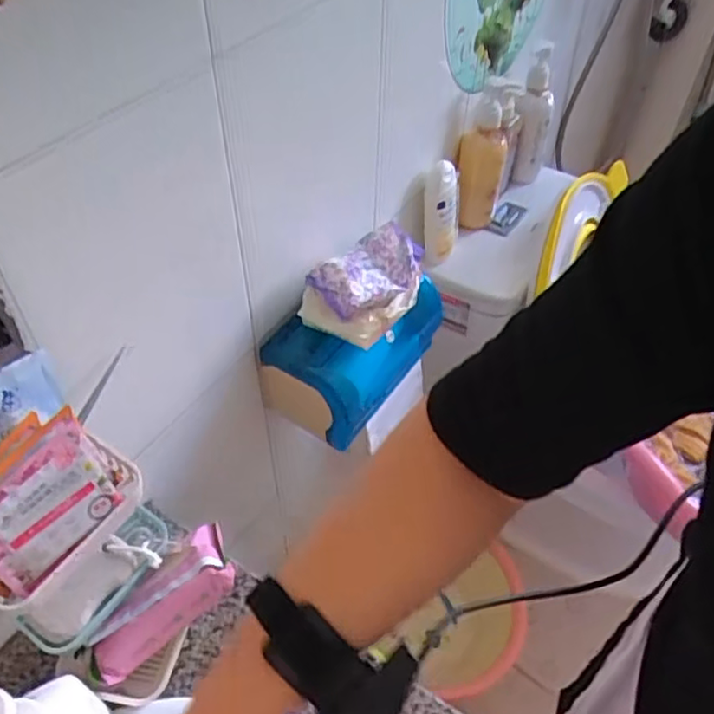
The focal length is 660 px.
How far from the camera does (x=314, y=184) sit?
111.9 cm

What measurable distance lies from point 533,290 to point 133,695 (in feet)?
2.452

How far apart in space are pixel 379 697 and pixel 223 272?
0.971 m

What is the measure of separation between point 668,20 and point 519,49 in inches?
28.75

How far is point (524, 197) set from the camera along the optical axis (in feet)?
3.849

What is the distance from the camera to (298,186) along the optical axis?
109.6cm

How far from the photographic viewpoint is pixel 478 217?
1075mm

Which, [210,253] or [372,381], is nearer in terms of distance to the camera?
[372,381]

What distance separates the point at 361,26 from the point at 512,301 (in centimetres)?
46.3

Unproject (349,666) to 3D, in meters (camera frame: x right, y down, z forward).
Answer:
(-0.004, 0.170, 0.362)

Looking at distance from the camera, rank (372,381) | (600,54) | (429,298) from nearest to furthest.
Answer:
(372,381) → (429,298) → (600,54)

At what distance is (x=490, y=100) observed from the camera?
0.988 m

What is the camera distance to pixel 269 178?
1010 millimetres

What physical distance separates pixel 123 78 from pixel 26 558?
0.459m

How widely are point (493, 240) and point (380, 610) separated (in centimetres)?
80.6

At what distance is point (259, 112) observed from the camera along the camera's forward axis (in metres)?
0.792

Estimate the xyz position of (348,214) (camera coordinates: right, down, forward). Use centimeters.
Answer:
(-1.6, -28.3, 130.9)

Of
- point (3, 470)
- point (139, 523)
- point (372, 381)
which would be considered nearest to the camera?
point (3, 470)

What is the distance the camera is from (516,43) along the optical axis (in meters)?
1.034

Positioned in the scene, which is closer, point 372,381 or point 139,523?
point 139,523

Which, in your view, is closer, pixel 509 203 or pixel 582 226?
pixel 582 226

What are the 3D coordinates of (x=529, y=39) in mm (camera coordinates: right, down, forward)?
(281, -517, 1072)

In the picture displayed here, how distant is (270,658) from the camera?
35.0cm
